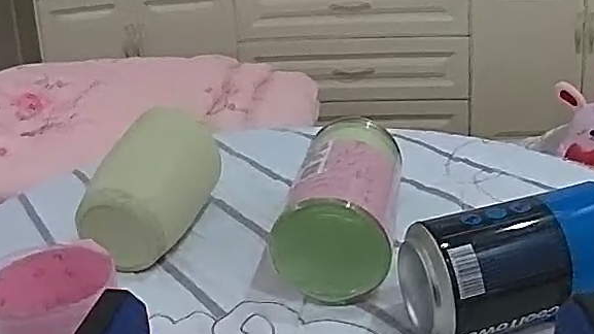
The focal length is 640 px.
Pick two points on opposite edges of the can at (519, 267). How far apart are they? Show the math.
True size ≈ 6.1 cm
Edges: (503, 203), (533, 323)
Apparent size = √((533 − 503)² + (323 − 203)²) = 124 px
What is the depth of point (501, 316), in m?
0.283
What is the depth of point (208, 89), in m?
1.460
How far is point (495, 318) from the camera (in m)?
0.282
